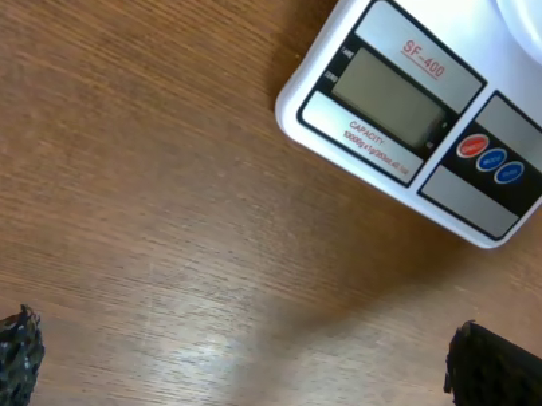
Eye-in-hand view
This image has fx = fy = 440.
If a grasp were aimed at the exact centre of this view, on which side of the display would the gripper close, left or right? Left.
Is the pixel column number of the display lower than that of the image's centre column? No.
